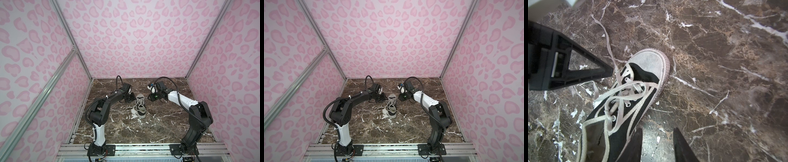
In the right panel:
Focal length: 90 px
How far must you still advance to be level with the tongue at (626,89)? approximately 0.081m
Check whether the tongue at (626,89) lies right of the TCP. no
